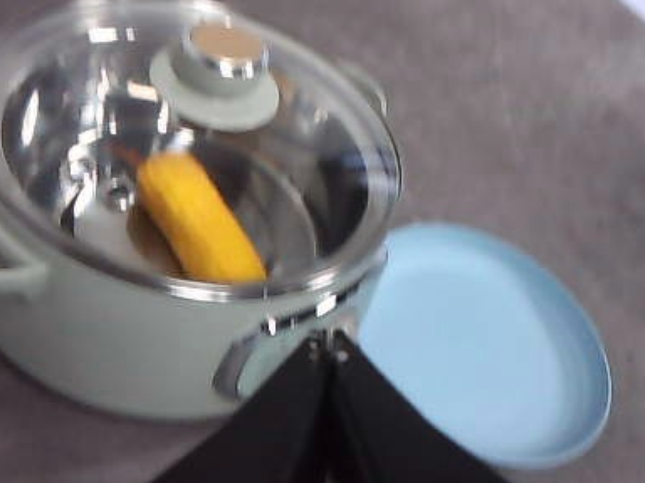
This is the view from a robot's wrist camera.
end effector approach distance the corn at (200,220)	299 mm
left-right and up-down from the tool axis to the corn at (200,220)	left: 74 mm and down: 94 mm
